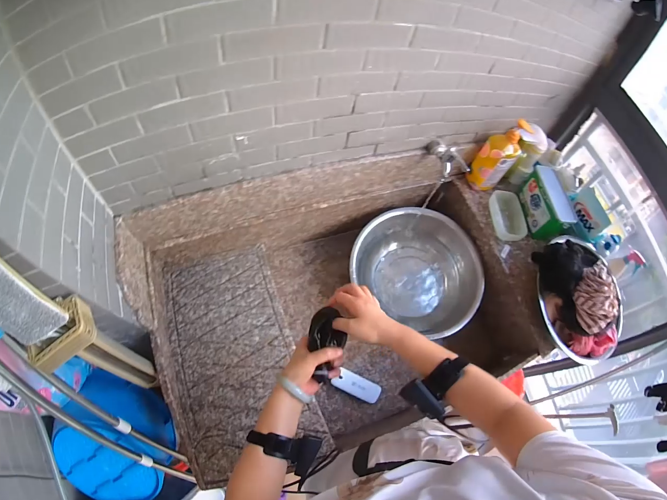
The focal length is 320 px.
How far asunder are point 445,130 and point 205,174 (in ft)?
1.779

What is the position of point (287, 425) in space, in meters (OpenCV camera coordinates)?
(-0.072, 0.261, 0.423)

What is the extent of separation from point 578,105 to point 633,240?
45.0cm

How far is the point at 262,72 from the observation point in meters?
0.420

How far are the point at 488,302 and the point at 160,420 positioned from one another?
0.951 metres

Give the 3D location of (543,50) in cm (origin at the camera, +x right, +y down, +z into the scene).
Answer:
(45.4, -43.4, 48.4)

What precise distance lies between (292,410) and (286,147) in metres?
0.465

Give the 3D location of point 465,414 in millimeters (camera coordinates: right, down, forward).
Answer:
(179, 231, 375)

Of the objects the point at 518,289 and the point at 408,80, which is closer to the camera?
the point at 408,80

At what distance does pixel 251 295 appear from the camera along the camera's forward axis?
0.769 meters

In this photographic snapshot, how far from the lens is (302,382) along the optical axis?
460 mm

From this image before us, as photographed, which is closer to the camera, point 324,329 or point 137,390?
point 324,329

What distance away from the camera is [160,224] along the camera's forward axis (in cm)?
63.6

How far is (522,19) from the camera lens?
0.411m

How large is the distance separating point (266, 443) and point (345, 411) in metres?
0.426

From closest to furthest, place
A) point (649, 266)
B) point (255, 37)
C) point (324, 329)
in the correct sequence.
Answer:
point (255, 37)
point (324, 329)
point (649, 266)

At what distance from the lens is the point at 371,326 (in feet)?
1.522

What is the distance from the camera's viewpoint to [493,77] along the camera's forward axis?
550 millimetres

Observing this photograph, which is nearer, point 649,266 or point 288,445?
point 288,445

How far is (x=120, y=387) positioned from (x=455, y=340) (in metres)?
1.053

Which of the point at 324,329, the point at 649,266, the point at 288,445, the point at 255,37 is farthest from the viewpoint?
the point at 649,266

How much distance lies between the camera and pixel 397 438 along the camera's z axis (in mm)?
443

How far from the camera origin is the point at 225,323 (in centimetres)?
71.7
